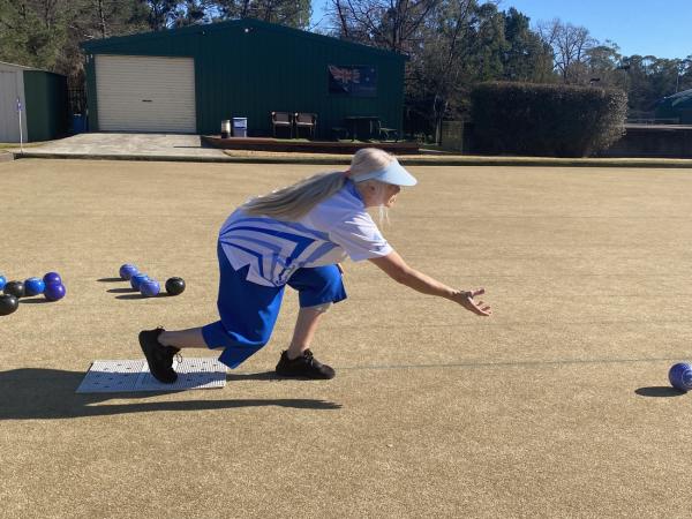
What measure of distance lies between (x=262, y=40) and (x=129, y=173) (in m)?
13.4

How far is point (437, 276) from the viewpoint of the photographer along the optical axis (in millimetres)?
6469

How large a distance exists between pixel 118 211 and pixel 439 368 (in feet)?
22.2

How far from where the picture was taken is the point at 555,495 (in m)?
2.78

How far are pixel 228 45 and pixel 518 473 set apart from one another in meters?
25.4

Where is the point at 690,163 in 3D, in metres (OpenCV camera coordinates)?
(11.86, -3.32, 23.02)

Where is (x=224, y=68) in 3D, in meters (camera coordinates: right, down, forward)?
(-4.77, -7.48, 26.19)

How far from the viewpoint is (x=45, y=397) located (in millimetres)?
3537

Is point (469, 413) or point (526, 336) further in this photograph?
point (526, 336)

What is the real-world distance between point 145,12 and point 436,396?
51.1 meters

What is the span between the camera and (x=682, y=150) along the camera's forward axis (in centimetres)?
2870

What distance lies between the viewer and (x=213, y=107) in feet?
86.9

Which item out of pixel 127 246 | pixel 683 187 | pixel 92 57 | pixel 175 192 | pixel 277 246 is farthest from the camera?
pixel 92 57

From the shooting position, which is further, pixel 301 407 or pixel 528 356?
pixel 528 356

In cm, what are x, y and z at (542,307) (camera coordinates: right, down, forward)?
(162, 39, 550)

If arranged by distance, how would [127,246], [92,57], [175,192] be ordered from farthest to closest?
[92,57] > [175,192] > [127,246]

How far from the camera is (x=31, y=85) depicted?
23.7 meters

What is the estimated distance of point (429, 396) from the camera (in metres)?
3.70

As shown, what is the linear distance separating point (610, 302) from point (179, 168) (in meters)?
12.5

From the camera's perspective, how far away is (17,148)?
20.0 meters

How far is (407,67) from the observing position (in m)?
37.6

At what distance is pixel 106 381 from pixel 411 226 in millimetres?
6064

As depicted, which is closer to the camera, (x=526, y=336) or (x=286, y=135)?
(x=526, y=336)
